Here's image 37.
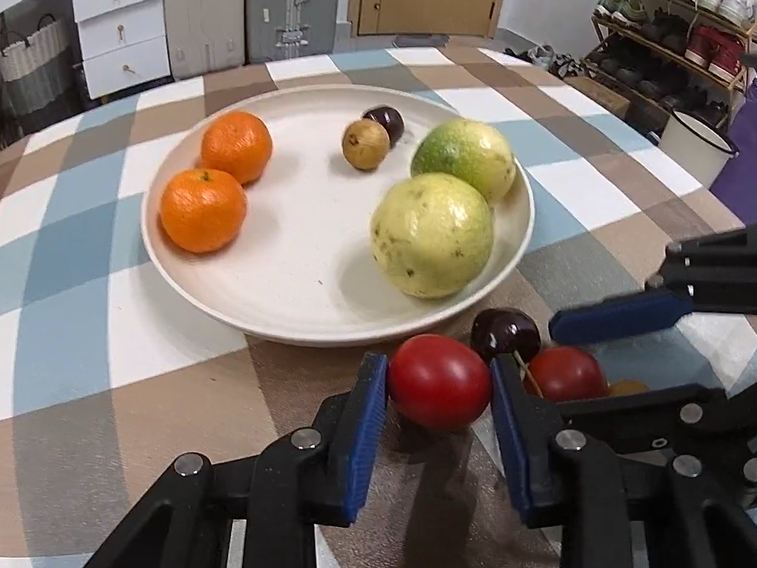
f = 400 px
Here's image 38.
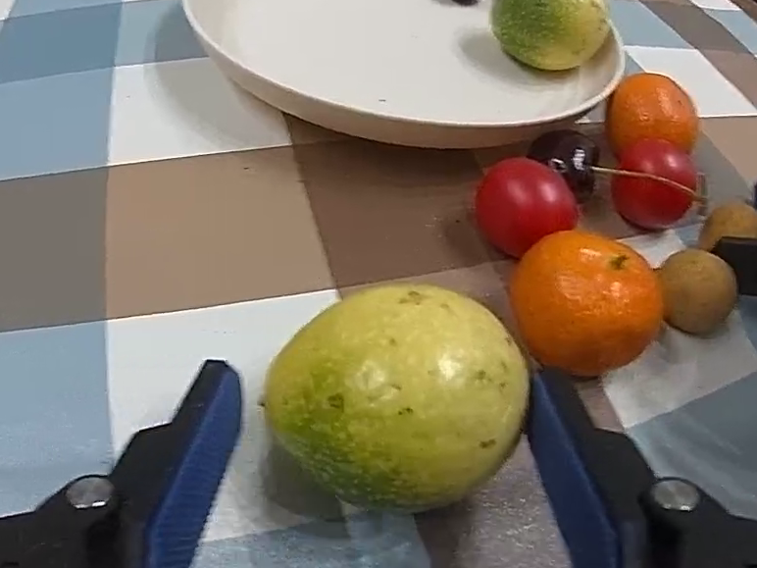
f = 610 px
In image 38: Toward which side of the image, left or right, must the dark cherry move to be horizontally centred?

Left.

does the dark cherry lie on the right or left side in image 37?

Right.

